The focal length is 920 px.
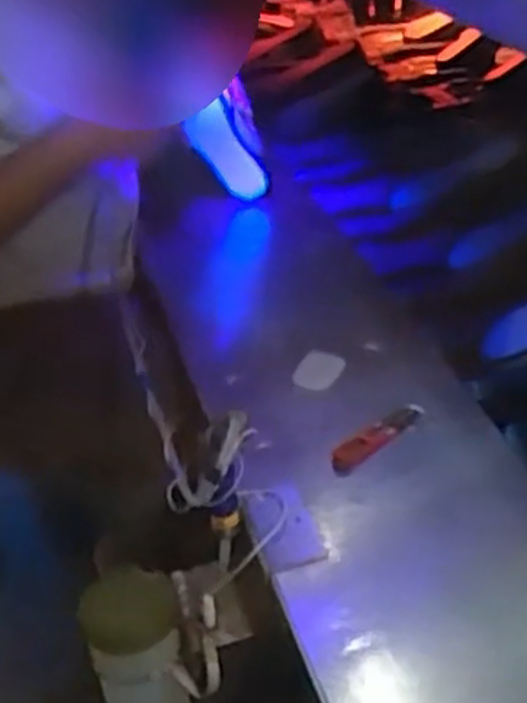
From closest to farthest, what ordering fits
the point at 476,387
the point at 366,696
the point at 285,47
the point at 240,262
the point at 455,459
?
1. the point at 366,696
2. the point at 455,459
3. the point at 476,387
4. the point at 240,262
5. the point at 285,47

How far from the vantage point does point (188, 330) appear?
1.14m

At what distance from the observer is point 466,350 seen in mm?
985

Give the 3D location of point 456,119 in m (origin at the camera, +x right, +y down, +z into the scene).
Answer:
(0.328, -0.392, 1.540)

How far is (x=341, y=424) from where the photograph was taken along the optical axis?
0.80 m

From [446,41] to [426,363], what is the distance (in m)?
1.15

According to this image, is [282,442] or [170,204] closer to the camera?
[282,442]

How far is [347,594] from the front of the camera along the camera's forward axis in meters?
0.66

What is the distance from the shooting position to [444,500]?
0.73 m

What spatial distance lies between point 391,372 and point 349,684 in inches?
13.47

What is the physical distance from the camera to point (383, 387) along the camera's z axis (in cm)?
84.7

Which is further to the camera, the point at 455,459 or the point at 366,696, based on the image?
the point at 455,459

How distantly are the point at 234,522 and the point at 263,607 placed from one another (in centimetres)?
6.9

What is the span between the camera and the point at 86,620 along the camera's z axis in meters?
0.71

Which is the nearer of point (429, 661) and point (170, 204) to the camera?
point (429, 661)

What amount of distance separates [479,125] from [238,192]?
0.55 metres

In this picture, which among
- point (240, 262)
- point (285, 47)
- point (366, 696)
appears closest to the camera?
point (366, 696)

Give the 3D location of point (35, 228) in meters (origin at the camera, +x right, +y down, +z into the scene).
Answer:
(-0.285, -0.154, 1.170)

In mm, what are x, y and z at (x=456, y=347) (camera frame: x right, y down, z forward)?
(211, -4, 992)

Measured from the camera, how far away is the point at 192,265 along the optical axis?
3.816 feet

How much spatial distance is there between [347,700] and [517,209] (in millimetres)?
715

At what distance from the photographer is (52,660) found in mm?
1076
